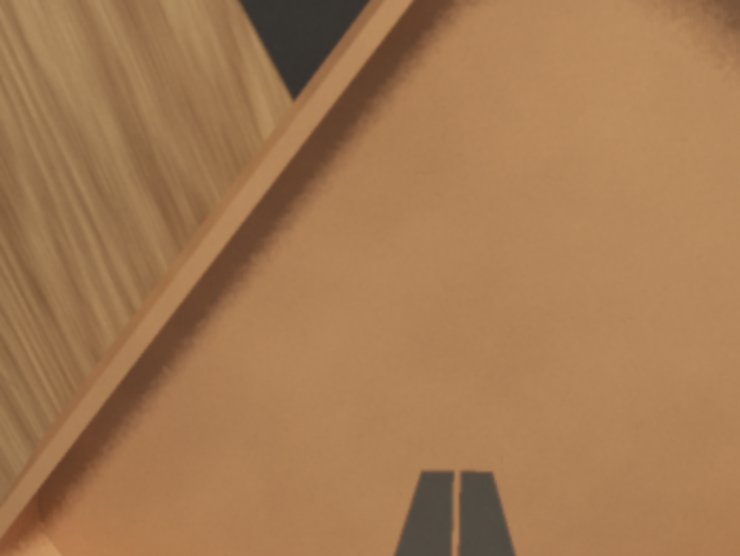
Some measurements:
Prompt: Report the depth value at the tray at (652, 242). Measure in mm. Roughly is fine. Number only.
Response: 213

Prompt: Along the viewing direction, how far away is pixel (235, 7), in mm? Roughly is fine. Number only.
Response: 201

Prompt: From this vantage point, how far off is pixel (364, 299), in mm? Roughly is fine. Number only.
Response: 223

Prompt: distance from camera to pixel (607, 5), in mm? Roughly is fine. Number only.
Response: 192

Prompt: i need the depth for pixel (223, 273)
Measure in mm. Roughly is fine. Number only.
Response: 223

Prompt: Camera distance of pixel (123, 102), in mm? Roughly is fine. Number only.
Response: 212

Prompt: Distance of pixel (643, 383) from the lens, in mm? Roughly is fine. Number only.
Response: 228

